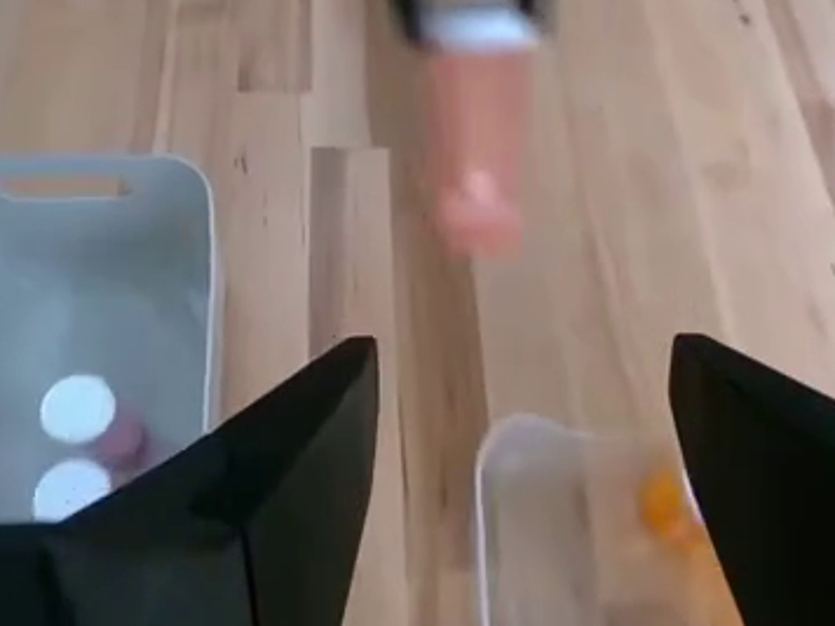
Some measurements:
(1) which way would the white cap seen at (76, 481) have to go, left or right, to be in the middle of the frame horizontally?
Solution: Right
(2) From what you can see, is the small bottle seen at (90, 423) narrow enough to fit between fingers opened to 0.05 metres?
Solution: Yes
